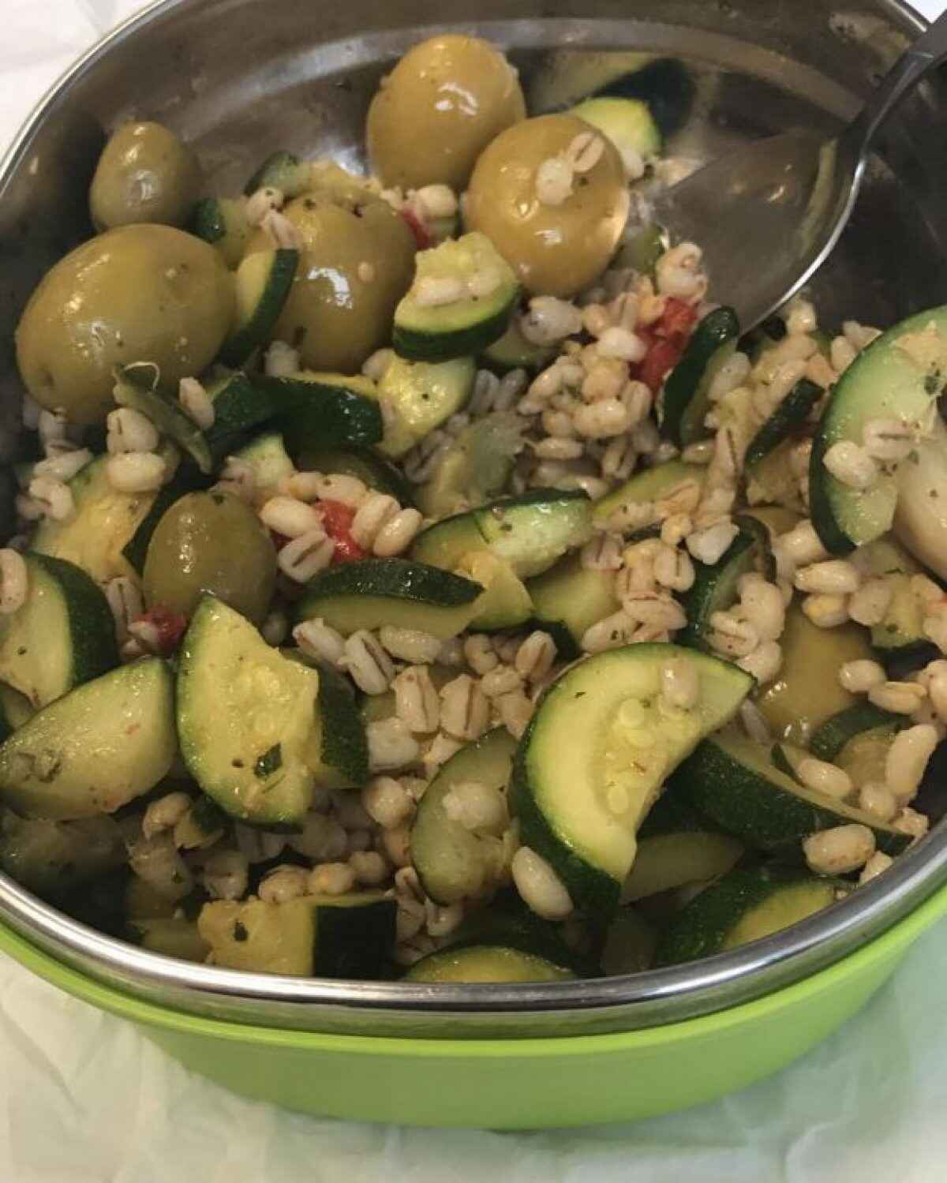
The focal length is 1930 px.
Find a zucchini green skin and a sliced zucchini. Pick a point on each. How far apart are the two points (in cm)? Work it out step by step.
Zucchini green skin: pixel (765, 801), depth ≈ 23.5 cm
Sliced zucchini: pixel (609, 760), depth ≈ 23.3 cm
Difference in the image plane ≈ 2.0 cm
Depth difference = 23.5 - 23.3 = 0.2 cm
Straight-line distance = √(difference in the image plane² + depth difference²) = √(2.0² + 0.2²) = 2.0 cm
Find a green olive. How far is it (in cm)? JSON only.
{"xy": [123, 316], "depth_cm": 26.9}
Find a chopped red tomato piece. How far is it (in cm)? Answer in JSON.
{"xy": [666, 342], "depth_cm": 29.1}
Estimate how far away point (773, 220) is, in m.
0.304
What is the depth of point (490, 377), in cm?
29.1
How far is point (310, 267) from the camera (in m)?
0.286
